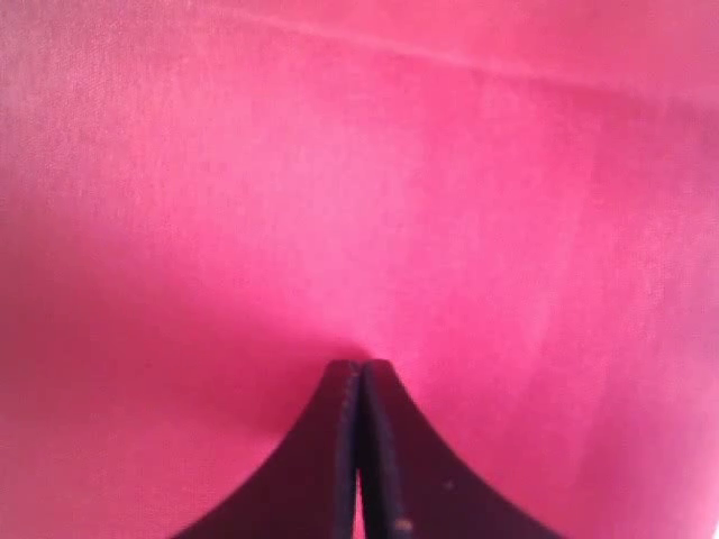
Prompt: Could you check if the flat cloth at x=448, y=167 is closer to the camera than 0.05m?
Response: No.

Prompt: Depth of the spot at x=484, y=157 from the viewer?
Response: 0.109m.

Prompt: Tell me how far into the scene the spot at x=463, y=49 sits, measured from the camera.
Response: 0.106m.

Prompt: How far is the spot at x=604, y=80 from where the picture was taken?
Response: 0.105m.

